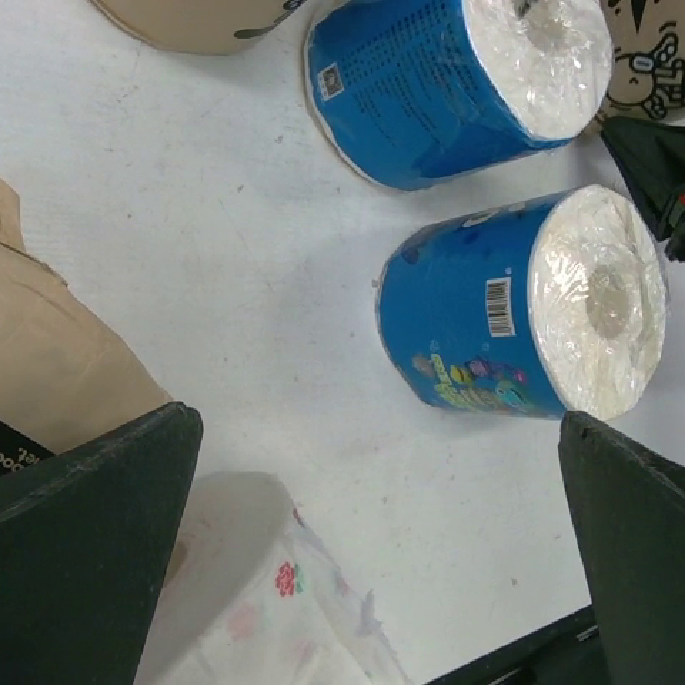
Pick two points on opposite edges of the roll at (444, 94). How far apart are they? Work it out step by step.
Actual span: about 13.9 cm
Opposite edges: (307, 94), (602, 94)
Span in pixels = 602 - 307 = 295 px
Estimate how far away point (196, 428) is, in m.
0.15
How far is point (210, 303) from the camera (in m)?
0.27
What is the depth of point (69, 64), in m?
0.24
